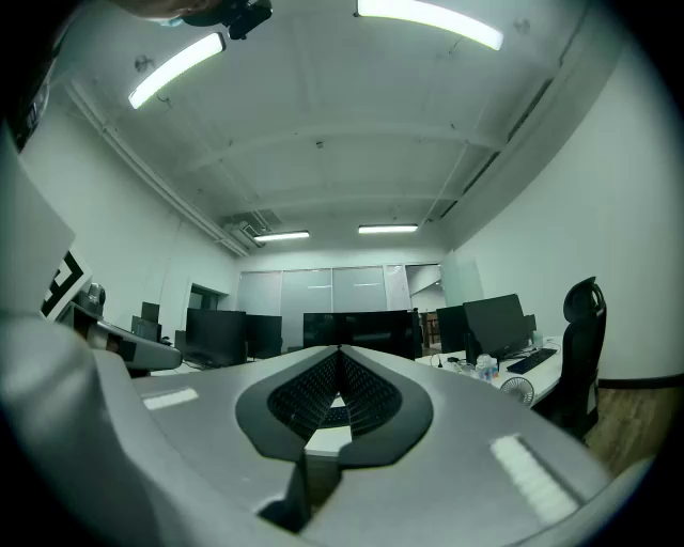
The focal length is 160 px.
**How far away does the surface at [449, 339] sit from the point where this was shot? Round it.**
Roughly 107 centimetres from the viewpoint.

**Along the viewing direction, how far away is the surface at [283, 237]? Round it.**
About 308 centimetres from the camera.

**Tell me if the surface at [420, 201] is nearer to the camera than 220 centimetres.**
no

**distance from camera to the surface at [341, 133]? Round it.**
Roughly 164 centimetres from the viewpoint.

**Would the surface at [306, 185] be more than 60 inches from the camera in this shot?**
yes

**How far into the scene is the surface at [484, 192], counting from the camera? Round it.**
The depth is 218 centimetres.

